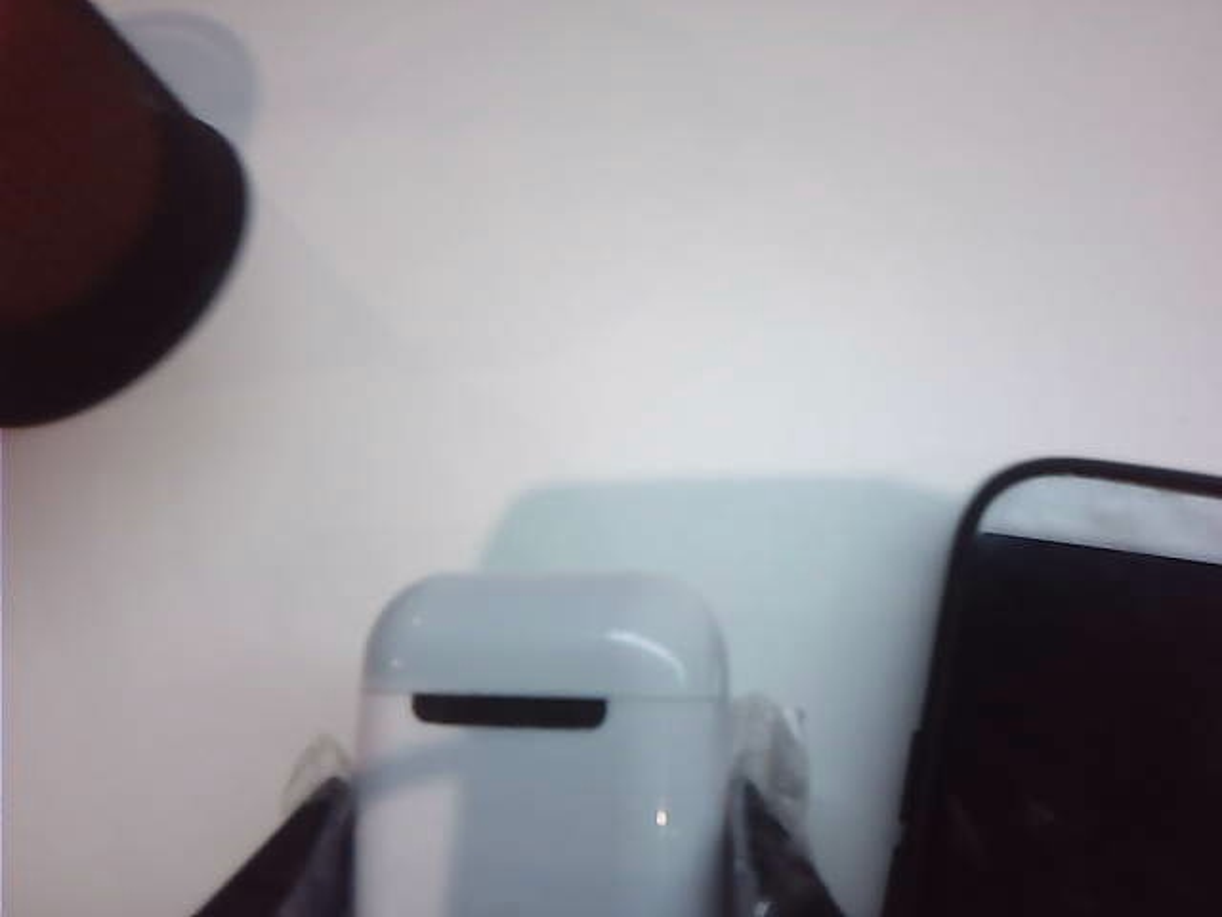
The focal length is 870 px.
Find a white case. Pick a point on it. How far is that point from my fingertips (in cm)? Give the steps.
Where the fingertips would meet: at (540, 794), depth ≈ 9.6 cm
White case: at (545, 747), depth ≈ 8.7 cm
Forward = object depth − fingertip depth = 8.7 − 9.6 = -0.9 cm
Right of the fingertips ≈ 0.1 cm
Down from the fingertips ≈ -0.8 cm
Total distance = √(forward² + right² + down²) = √((-0.9)² + 0.1² + (-0.8)²) = 1.2 cm
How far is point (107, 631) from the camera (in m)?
0.164
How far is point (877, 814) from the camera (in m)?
0.123
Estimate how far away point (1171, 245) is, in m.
0.149
